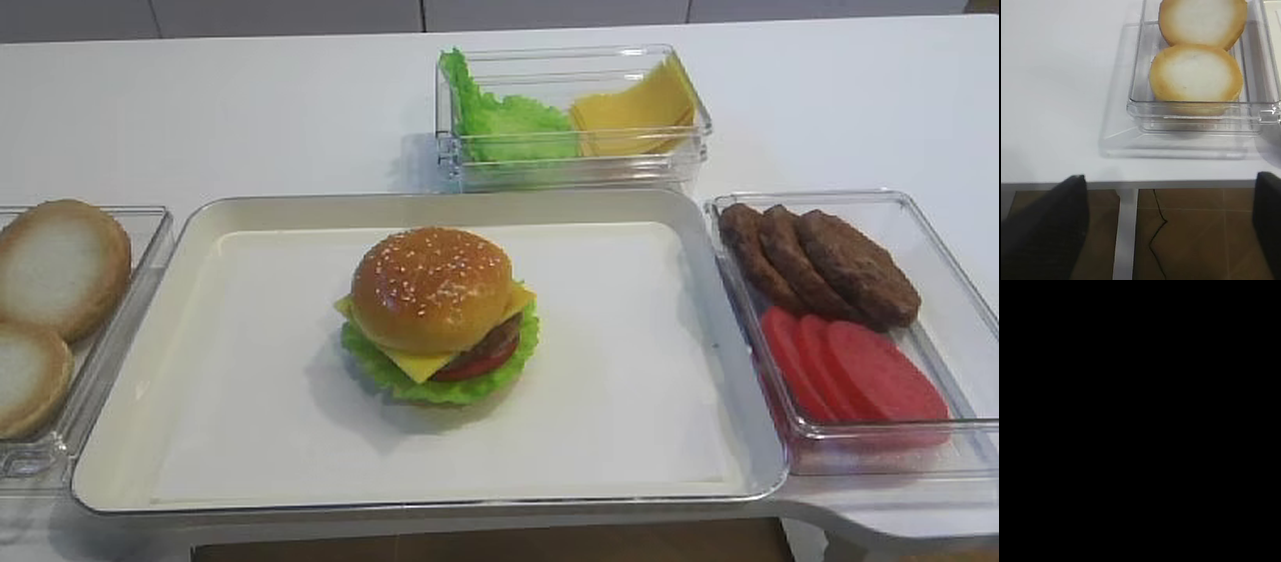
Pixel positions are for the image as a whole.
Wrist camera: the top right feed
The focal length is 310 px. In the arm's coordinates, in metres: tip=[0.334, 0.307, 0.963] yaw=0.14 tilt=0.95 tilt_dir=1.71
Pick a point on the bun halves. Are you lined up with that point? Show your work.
Bun halves: at (1196, 71)
Going straight down, the gripper lands at: (1166, 271)
Offset right in the picture: about 0.030 m
Offset up in the picture: about 0.180 m
Picture right, in the arm's axes = (cos(yaw), sin(yaw)) = (cos(0.14), sin(0.14)) = (0.990, 0.140)
Picture up, in the arm's axes = (-sin(yaw), cos(yaw)) = (-0.140, 0.990)
Move = offset right * picture right + offset up * picture up = 0.030 * (0.990, 0.140) + 0.180 * (-0.140, 0.990) = (0.004, 0.182) m
New position = tip + move = (0.334, 0.307) + (0.004, 0.182) = (0.338, 0.489) m
Distance to move = sqrt(0.004^2 + 0.182^2) = 0.182 m
Lined up (within 0.02 m)? 0.182 >= 0.02, so no
